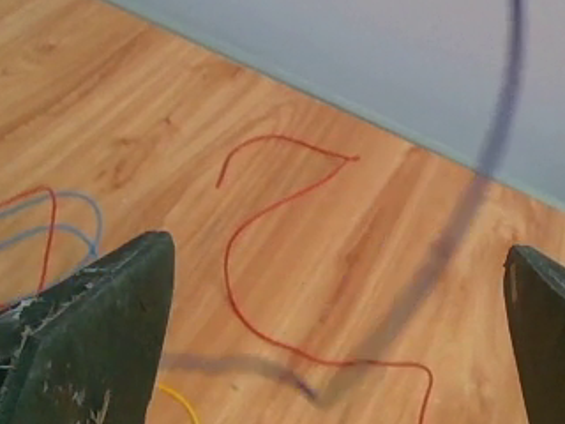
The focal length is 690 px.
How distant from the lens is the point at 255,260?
1.477 ft

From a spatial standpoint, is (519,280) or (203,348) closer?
(519,280)

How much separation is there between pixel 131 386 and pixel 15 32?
0.508 meters

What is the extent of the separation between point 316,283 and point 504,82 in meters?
0.262

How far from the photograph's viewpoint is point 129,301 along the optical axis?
12.5cm

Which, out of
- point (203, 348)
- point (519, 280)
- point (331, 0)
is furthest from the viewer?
point (331, 0)

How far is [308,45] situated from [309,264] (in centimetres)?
26.0

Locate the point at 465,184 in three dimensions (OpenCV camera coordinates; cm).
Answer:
(14.6, -2.2, 54.1)

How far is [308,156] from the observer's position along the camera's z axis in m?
0.528

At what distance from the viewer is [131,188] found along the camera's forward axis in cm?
47.3

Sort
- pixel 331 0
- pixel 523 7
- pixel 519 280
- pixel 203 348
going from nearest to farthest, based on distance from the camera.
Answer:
pixel 519 280 → pixel 203 348 → pixel 523 7 → pixel 331 0

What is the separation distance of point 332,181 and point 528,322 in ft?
1.285

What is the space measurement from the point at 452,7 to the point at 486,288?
0.237 metres

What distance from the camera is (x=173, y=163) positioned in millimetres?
496

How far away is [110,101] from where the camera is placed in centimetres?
52.9

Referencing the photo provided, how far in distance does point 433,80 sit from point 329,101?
95 mm

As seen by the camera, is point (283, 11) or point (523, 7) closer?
point (523, 7)

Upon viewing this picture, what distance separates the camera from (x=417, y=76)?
1.986 feet

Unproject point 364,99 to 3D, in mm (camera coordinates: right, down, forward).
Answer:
(78, -106, 643)

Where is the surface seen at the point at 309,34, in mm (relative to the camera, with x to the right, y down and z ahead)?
(26, -164, 628)

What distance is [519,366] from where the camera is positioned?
13.3 centimetres

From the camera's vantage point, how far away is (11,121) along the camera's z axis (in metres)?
0.496

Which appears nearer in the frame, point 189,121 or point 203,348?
point 203,348
